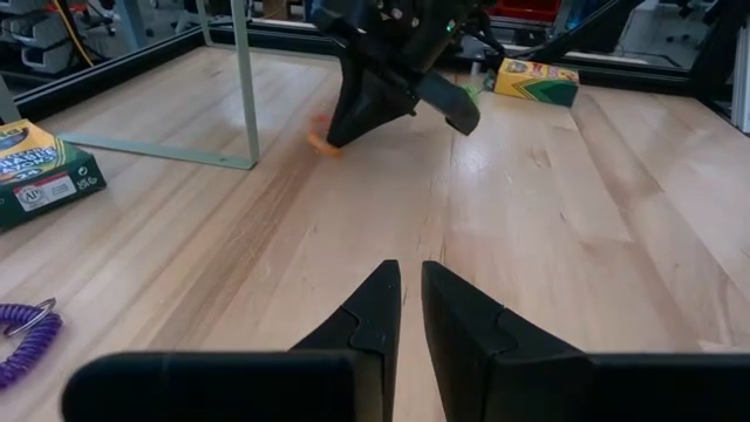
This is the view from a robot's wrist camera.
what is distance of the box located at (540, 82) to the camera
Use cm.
46.4 centimeters
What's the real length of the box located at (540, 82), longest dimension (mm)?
96 millimeters
